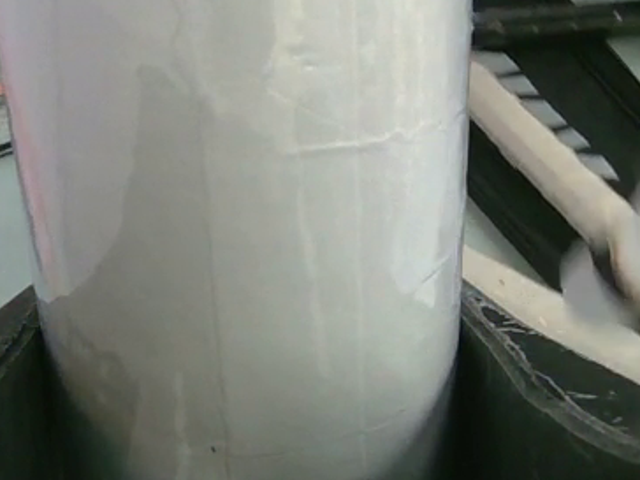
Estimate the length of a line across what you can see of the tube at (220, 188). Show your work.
True size ≈ 5.4 cm
Endpoints: (25, 188), (463, 188)
Size in pixels = 463 - 25 = 438 px
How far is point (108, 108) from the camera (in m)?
0.078
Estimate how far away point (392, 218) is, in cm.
8.5
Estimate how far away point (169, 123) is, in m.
0.077
